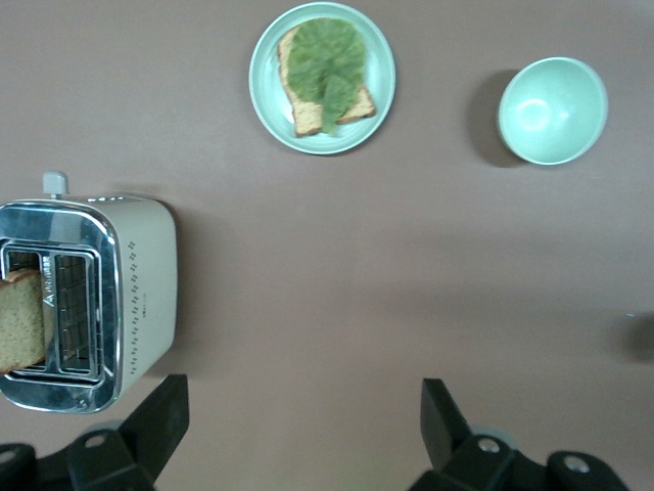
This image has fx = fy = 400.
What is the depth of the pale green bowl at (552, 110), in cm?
50.4
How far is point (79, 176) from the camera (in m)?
0.595
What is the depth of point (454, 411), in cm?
12.4
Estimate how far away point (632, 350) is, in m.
0.619
